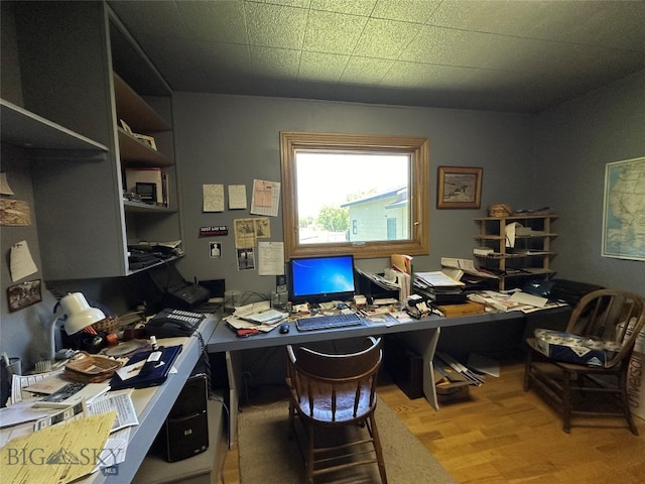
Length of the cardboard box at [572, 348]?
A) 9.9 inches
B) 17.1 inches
B
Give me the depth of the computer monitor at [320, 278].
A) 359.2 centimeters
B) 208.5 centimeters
B
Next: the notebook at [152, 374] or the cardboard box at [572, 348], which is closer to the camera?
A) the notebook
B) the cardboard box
A
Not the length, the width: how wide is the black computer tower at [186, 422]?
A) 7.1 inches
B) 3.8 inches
A
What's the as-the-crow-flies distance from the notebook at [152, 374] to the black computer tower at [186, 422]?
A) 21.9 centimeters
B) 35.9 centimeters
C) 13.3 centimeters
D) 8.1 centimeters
B
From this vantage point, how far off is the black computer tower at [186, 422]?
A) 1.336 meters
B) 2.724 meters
A
